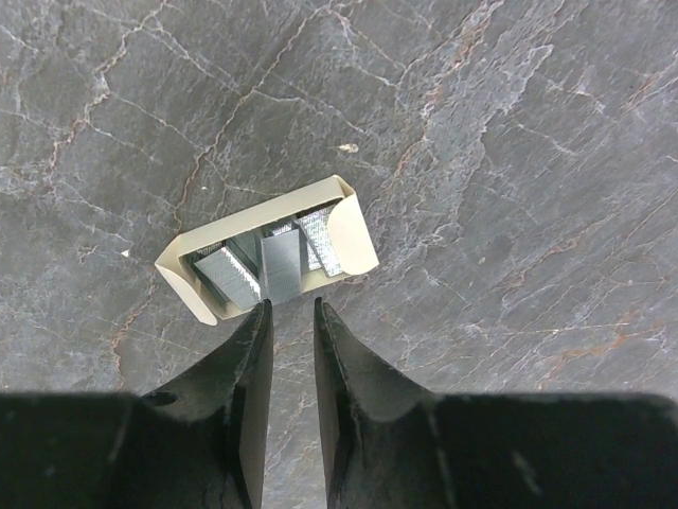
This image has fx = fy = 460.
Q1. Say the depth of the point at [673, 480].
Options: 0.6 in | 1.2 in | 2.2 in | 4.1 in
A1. 1.2 in

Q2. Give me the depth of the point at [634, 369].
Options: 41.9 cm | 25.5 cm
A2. 25.5 cm

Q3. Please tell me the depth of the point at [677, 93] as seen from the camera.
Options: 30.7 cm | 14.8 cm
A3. 14.8 cm

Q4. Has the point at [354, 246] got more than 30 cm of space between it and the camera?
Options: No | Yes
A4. No

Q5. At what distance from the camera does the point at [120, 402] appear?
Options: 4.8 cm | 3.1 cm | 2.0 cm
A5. 3.1 cm

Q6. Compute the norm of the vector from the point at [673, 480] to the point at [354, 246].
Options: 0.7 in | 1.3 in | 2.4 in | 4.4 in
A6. 4.4 in

